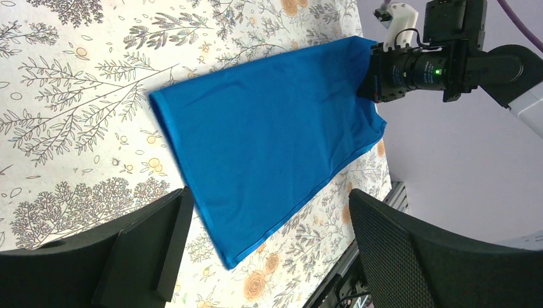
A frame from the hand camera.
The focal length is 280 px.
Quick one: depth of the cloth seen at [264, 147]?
That's 39.6 cm.

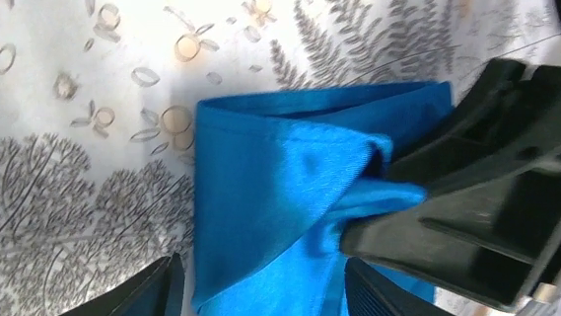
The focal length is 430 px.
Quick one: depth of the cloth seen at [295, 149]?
That's 13.4 cm.

